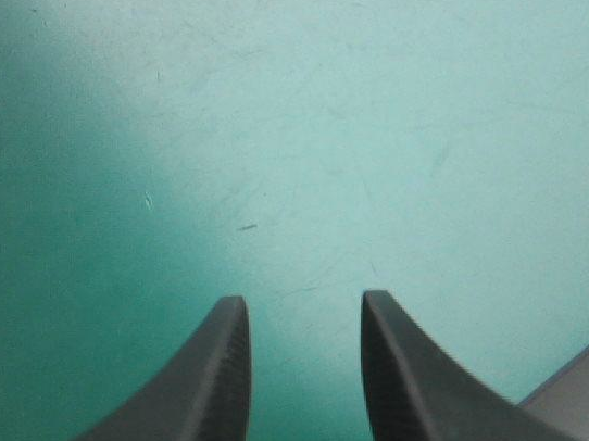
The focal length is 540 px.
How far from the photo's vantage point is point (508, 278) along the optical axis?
246 mm

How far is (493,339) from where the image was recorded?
9.42 inches

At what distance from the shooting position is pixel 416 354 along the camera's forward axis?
0.089 meters

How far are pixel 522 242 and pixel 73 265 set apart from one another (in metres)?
0.210

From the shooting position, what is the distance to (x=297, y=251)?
0.255 metres

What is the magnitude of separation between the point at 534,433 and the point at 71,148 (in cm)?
26.2

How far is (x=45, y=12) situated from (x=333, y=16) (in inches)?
6.45

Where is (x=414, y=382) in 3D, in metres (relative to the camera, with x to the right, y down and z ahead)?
(0.018, 0.024, 0.081)

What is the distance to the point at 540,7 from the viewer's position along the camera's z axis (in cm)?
28.6

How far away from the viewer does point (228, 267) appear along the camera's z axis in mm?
254

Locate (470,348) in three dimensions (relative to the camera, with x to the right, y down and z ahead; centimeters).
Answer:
(7.7, 5.6, 23.9)

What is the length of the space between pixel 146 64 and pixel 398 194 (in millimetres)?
153

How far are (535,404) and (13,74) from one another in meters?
0.306

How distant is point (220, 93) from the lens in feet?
0.925

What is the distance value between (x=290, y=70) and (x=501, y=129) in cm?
11.2

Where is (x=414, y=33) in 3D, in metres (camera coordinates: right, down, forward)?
(0.065, -0.101, 0.286)

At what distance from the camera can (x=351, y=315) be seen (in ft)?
0.804

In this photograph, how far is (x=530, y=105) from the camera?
0.270 m
